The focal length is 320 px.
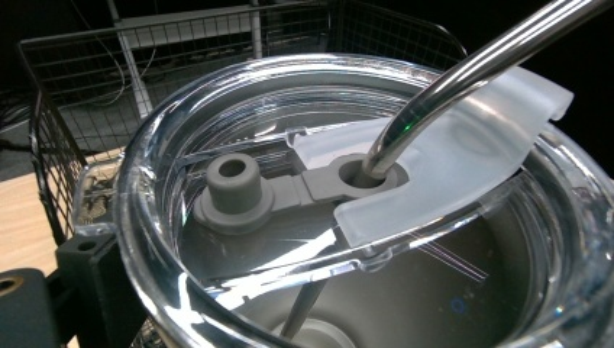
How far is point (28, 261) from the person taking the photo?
0.28 meters

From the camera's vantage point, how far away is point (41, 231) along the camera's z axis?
1.004 feet

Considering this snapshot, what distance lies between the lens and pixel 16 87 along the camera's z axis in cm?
163.1

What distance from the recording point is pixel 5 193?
1.119ft

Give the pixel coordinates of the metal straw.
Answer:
[462,80]

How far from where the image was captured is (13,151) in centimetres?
138.2
